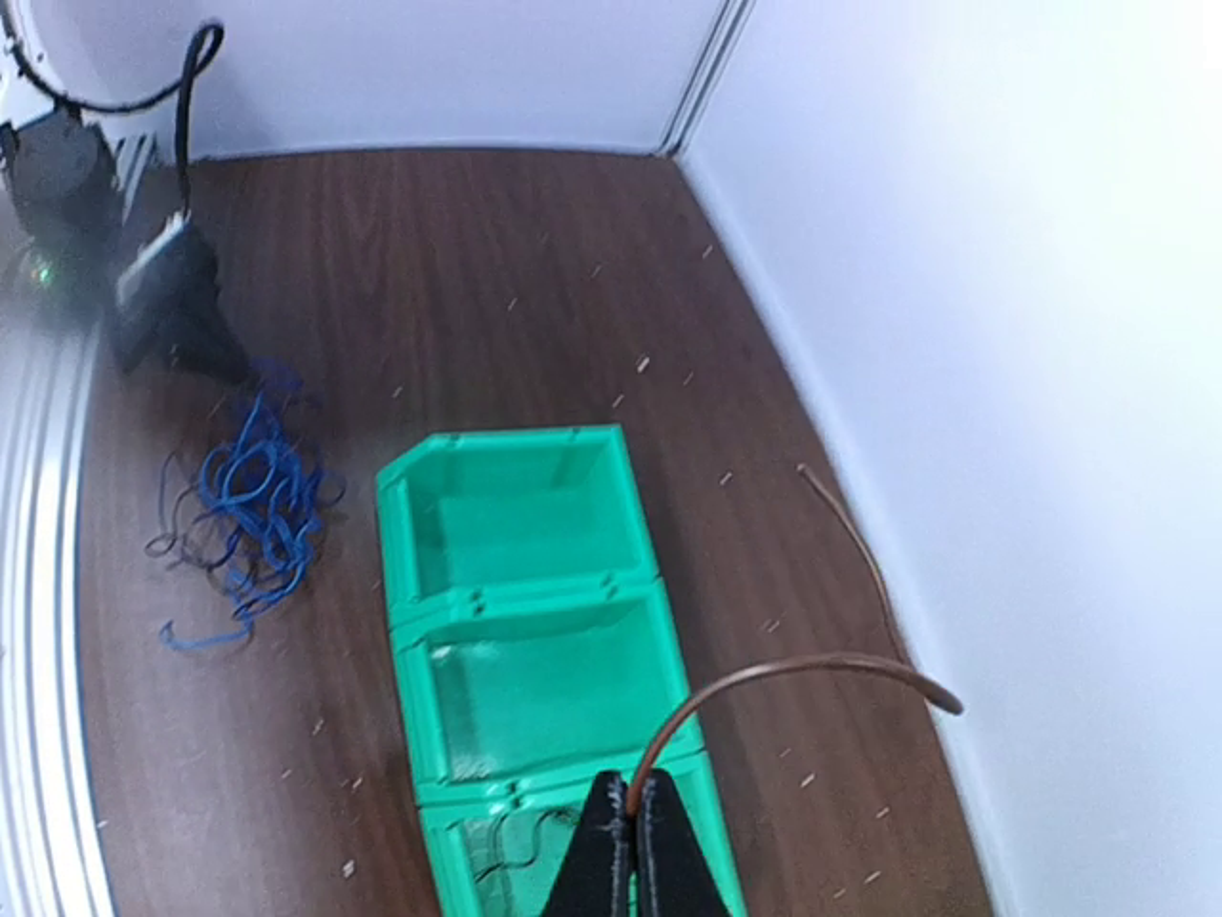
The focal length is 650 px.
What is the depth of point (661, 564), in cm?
53.1
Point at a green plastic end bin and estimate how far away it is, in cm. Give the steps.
Location: (527, 514)
Endpoints: (382, 537), (635, 489)
Size in pixels = sqrt((635 - 382)^2 + (537 - 489)^2) = 258 px
Real size: about 18.4 cm
Distance from the camera = focal length * real size / size in pixels = 650 * 18.4 / 258 = 46.4 cm
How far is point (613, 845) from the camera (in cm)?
7.0
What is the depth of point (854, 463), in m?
0.647
